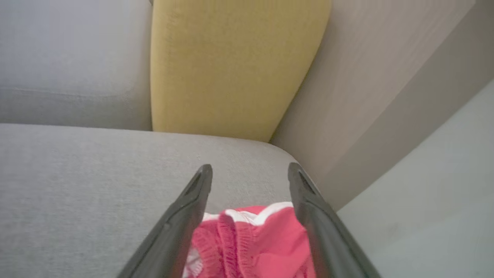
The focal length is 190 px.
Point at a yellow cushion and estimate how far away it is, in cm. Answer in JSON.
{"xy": [234, 46], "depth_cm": 31.2}
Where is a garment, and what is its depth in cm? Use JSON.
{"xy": [249, 243], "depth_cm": 16.7}
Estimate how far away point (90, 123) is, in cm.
37.7
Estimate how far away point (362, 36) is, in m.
0.332
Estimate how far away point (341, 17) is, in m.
0.369
